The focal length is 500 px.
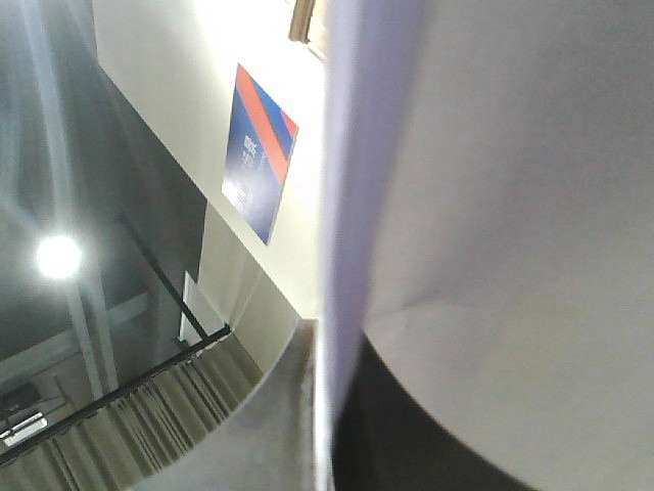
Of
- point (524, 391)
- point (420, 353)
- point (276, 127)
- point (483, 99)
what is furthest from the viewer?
point (276, 127)

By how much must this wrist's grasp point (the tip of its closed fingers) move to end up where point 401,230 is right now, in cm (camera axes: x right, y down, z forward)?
(3.6, -2.9, 12.4)

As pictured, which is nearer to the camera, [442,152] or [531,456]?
[442,152]

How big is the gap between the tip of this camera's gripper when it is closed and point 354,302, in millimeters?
105

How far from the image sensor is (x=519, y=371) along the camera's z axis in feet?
1.070

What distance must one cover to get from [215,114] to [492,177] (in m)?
1.546

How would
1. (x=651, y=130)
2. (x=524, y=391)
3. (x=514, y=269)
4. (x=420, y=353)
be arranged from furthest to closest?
(x=524, y=391)
(x=420, y=353)
(x=514, y=269)
(x=651, y=130)

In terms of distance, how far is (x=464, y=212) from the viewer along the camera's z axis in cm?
24.9

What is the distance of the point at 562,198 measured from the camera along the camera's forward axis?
9.61 inches

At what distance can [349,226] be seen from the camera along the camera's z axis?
20.4cm

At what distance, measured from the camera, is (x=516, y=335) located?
11.94 inches

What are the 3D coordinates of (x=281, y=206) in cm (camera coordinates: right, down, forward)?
(-13.8, -7.3, 158.8)

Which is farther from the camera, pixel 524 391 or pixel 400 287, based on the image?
pixel 524 391

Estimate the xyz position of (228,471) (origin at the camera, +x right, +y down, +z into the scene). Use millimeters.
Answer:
(-12, 29, 61)

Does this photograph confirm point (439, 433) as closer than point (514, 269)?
Yes

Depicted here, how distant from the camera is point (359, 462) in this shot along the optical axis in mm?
68

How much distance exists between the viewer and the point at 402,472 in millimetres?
63

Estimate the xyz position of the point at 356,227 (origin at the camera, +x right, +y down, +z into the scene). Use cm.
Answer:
(1.2, -0.1, 20.5)

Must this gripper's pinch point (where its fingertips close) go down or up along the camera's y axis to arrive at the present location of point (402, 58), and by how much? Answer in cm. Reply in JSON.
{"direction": "up", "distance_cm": 9.7}

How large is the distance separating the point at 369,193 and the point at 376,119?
0.031m

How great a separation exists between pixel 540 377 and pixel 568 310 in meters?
0.066

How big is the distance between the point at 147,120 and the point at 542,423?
2089 millimetres

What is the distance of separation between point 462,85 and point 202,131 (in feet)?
5.462

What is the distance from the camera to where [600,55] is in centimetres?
21.6

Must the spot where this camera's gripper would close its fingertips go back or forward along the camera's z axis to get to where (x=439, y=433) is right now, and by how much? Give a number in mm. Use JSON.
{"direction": "back", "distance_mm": 48}

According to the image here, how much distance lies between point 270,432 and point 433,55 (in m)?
0.190

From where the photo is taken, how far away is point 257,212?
173.7 cm
